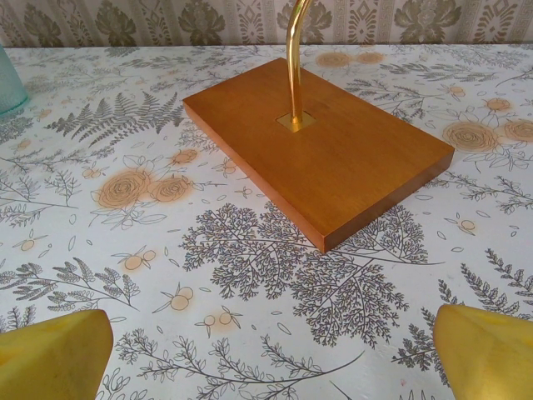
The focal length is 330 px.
Seen from the hand camera, aiming at the teal cup at 13,95 calls for a shift up.
From the viewpoint of this photo, the gold stem at 295,117 is 26.4 cm away.
Projected onto the approach axis, the distance from the fingertips to the teal cup at 13,95 comes to 32.1 cm.
Measured in the wrist cam image, the gold stem at 295,117's vertical distance from the end effector's aim line is 2.1 cm up.
Relative to the jaws, the side-to-side position of the teal cup at 13,95 is 29.4 cm left.
The side of the gripper that the gold stem at 295,117 is on is the right.
